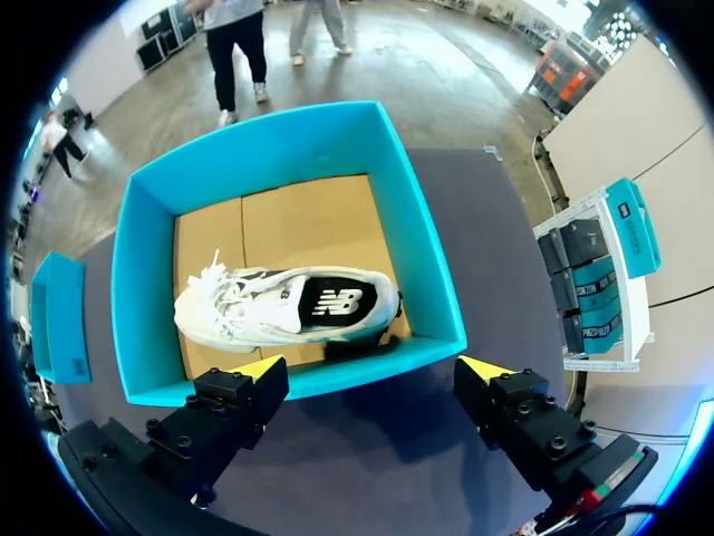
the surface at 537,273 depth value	14.9 inches.
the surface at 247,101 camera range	52.0 inches.
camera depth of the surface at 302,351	11.6 inches.
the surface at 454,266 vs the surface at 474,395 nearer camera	The surface at 474,395.
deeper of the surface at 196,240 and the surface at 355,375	The surface at 196,240.
